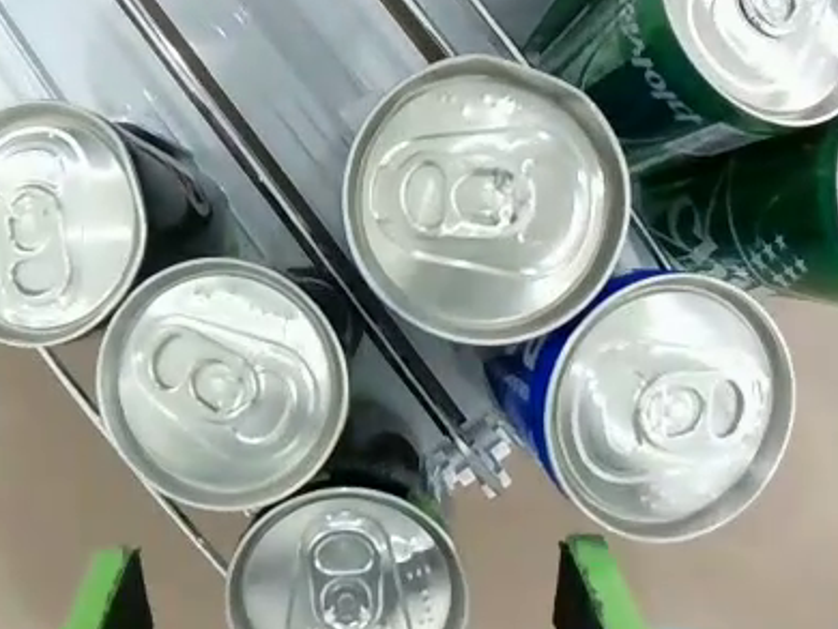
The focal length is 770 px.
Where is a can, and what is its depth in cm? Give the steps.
Position in the image: (486, 200)
Opposite edges: (356, 138), (612, 265)
Size in pixels = √((612 − 356)² + (265 − 138)²) = 286 px
Actual size ≈ 5.1 cm
Depth = focal length × actual size ÷ size in pixels = 770 × 5.1 ÷ 286 = 13.7 cm
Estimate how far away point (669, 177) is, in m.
0.219
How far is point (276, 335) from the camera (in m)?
0.152
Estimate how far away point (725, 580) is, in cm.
28.5
